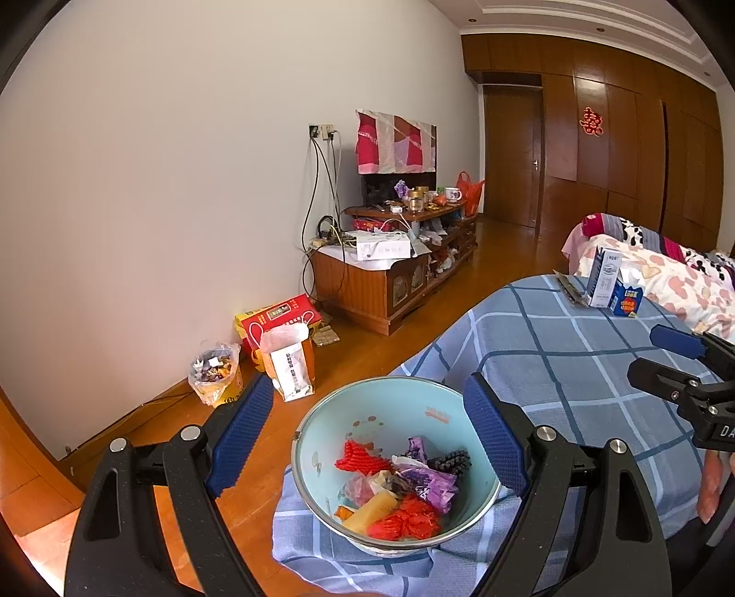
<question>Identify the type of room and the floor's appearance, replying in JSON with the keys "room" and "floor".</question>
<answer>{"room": "bedroom", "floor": "shiny brown wood"}</answer>
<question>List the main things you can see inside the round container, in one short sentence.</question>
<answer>The container holds crumpled red and purple wrappers, a dark patterned bunched item, and a yellowish piece.</answer>
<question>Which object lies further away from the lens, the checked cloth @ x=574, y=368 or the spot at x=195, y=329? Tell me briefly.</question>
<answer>The spot at x=195, y=329, by depth.</answer>
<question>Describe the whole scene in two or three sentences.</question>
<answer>Black grippers with blue pads reach into view around a light blue round container holding colorful crumpled items, beside a surface draped in a plaid cloth. Behind it are a cluttered wooden cabinet with a partly covered screen, bags and a box on the floor by the wall, and bedding with a floral pattern. Brown wooden wardrobes and a door line the far end of the room.</answer>
